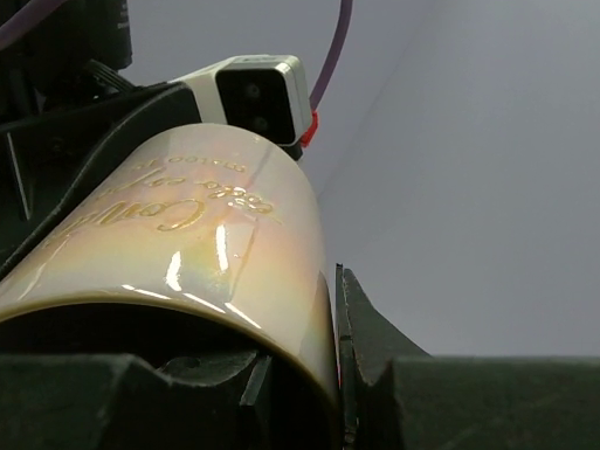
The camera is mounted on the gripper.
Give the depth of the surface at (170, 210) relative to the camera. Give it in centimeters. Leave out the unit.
11.7

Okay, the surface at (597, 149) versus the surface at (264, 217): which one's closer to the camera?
surface at (264, 217)

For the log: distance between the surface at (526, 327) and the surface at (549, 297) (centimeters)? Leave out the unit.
5.0

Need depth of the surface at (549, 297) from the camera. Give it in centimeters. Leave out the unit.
56.4

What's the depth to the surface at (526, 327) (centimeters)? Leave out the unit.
58.1

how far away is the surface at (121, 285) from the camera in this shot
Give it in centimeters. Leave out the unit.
9.2

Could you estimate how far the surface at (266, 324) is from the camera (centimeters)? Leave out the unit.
9.2

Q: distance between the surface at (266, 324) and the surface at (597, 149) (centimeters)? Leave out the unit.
60.2

